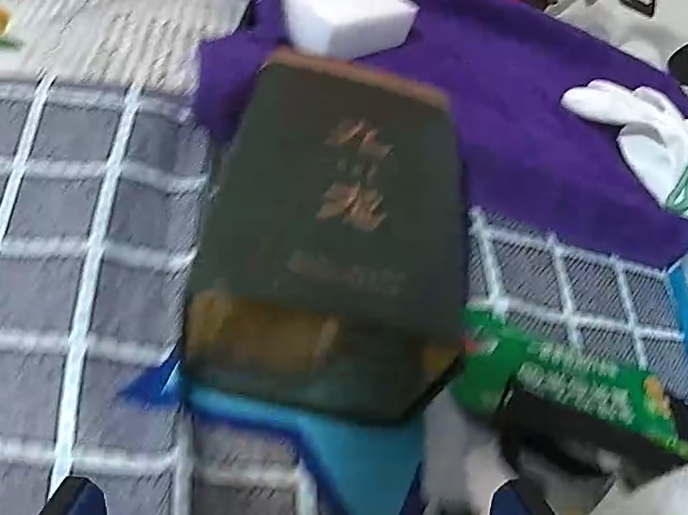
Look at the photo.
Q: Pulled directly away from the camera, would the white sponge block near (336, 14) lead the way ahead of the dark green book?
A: Yes.
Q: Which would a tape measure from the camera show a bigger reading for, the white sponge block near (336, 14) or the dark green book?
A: The white sponge block.
